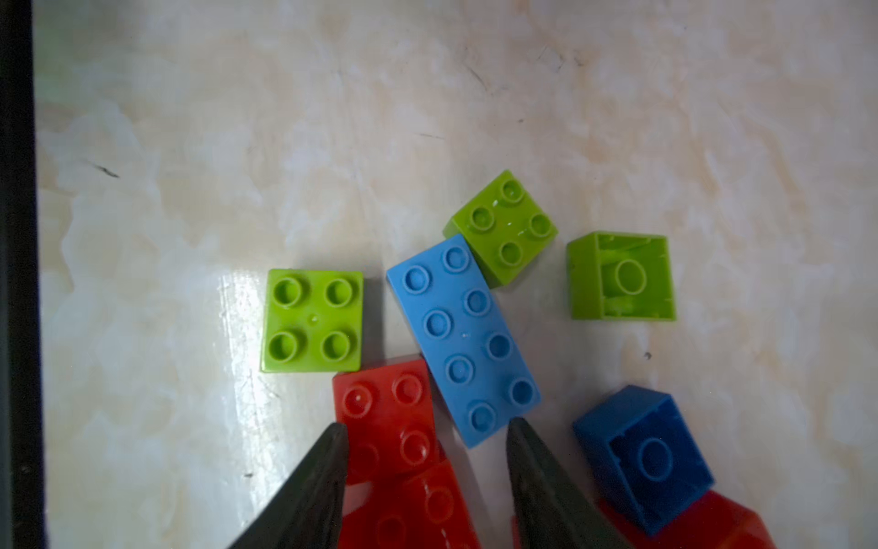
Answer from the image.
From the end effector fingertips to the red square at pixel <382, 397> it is 1.9 cm.
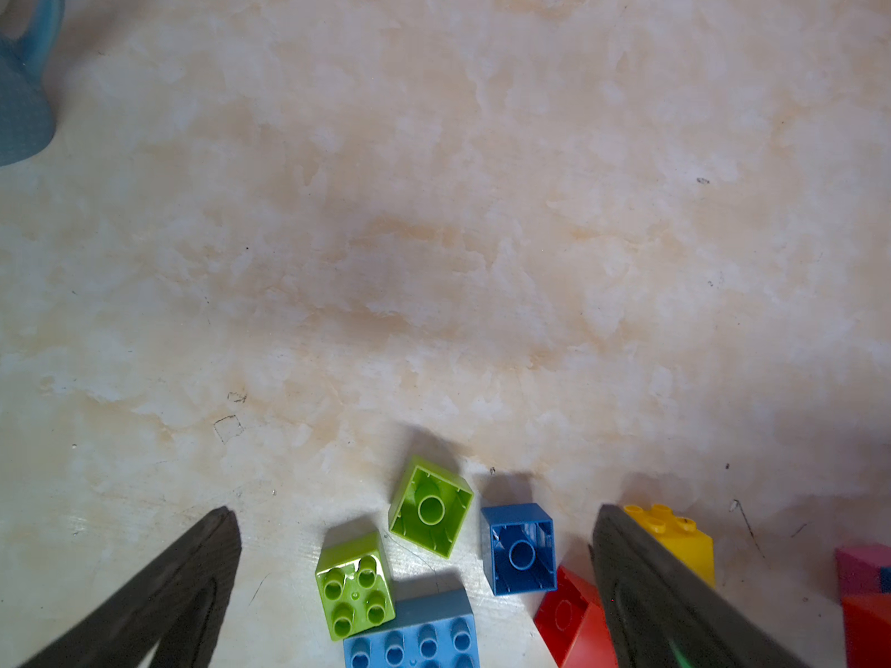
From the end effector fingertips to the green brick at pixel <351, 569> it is 10.5 cm.
